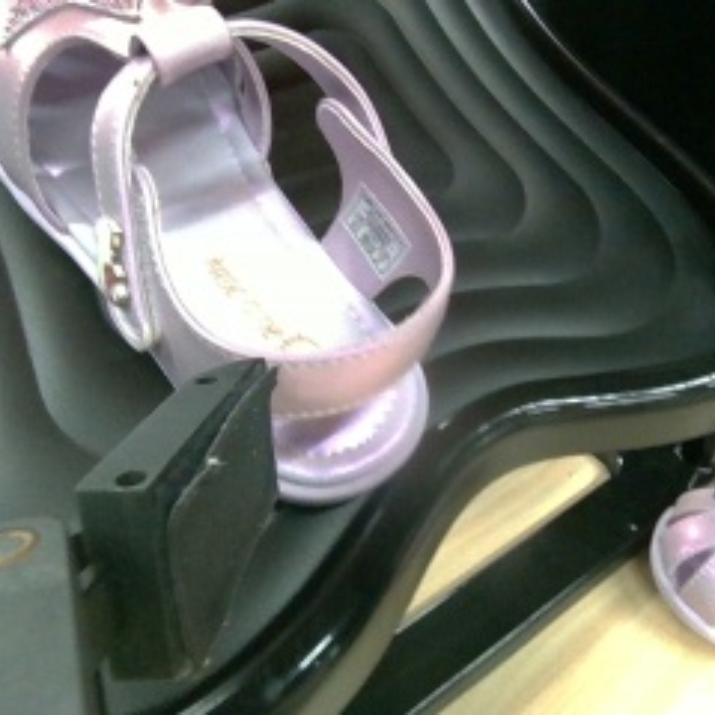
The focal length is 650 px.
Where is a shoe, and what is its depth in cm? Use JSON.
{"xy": [111, 93], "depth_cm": 11.4}
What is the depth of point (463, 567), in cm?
26.0
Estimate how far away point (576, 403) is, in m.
0.18
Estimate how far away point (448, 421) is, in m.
0.17
